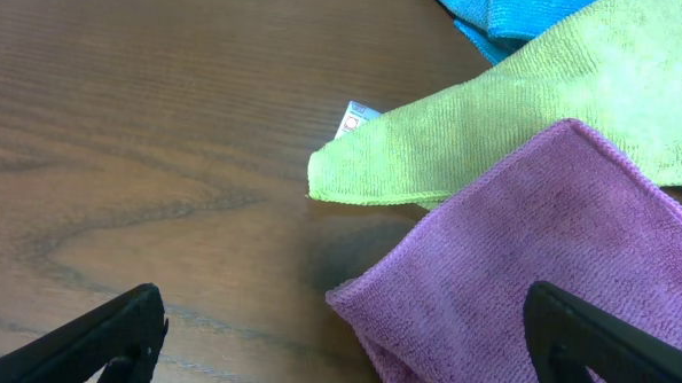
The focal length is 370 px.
Q: If I crop a thin strip at a time from the right side, which of the light green rag at (610, 71) or the tag at (360, 114) stays in the picture longer?
a. the tag
b. the light green rag
A: a. the tag
Q: Where would the light green rag at (610, 71) land, top or bottom, once the image is given a quarter-turn counterclockwise?
a. top
b. bottom
A: a. top
